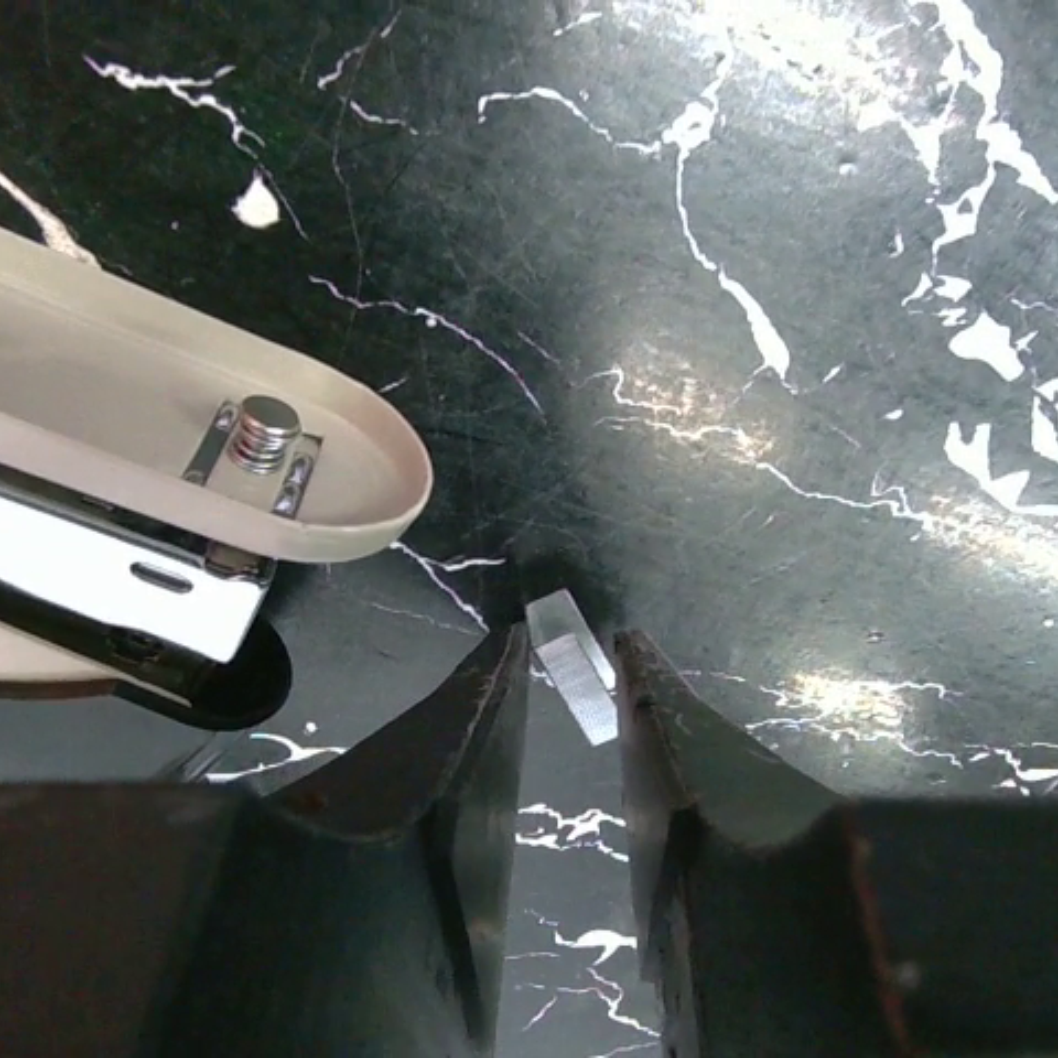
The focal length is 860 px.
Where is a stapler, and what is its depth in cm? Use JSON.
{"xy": [104, 461], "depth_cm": 8.9}
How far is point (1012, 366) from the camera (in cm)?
13.9
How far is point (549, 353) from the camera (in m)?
0.128
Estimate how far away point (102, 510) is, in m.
0.108
